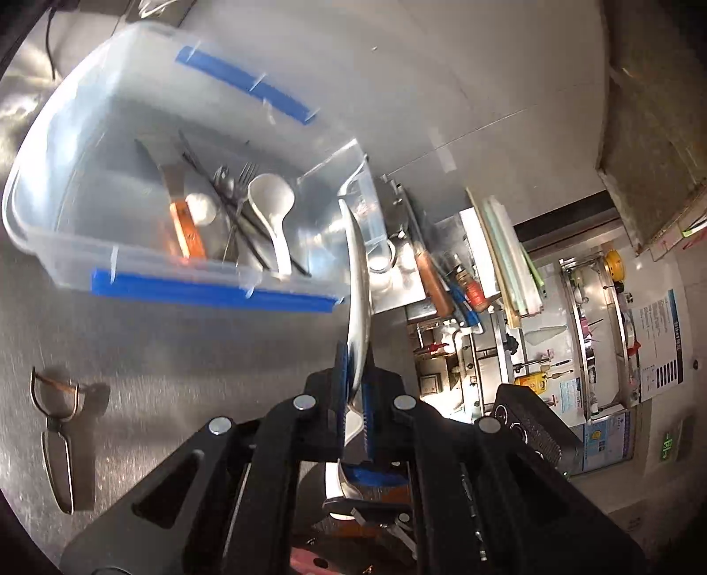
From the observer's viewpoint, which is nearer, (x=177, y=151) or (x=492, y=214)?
(x=177, y=151)

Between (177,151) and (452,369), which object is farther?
(452,369)

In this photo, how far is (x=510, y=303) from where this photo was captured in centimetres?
54.2

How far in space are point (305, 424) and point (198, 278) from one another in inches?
5.30

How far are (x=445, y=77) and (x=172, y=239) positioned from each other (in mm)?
444

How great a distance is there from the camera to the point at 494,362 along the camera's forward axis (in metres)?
2.147

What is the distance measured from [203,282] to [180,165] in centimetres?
23.2

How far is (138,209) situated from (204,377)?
20.4 cm

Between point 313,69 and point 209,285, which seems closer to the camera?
point 209,285

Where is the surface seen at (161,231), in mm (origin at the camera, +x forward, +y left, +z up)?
(250, 217, 63)

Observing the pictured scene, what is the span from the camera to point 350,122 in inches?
15.52

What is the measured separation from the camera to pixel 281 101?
32.9cm

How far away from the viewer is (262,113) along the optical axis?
34.3 centimetres

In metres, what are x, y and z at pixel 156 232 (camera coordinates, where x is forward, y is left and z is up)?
(0.244, 0.221, 0.060)

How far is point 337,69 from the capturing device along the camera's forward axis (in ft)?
0.966

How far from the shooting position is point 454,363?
2542 millimetres

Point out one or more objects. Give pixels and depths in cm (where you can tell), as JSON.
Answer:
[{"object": "shiny metal utensil", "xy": [359, 283]}, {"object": "orange-handled knife", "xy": [188, 226], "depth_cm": 26.7}, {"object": "metal peeler", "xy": [55, 438]}, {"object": "white spoon", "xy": [272, 208], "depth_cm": 38.4}, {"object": "clear plastic bin", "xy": [49, 146]}]

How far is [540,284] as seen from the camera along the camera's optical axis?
52.7cm
